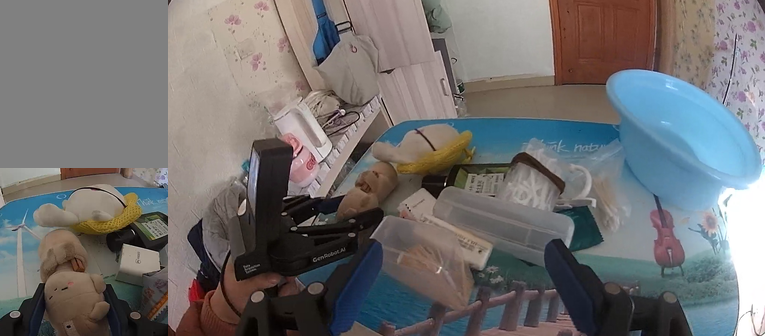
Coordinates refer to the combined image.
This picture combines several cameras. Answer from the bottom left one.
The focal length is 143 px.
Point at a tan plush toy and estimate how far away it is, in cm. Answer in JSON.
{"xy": [73, 299], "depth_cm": 8.9}
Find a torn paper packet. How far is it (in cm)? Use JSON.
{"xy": [164, 292], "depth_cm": 9.5}
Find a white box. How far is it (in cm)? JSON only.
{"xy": [138, 264], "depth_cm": 13.2}
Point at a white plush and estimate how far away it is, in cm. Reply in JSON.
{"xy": [85, 206], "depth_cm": 14.3}
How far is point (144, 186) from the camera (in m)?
1.557
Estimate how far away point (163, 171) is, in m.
1.218
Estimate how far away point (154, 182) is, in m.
1.411
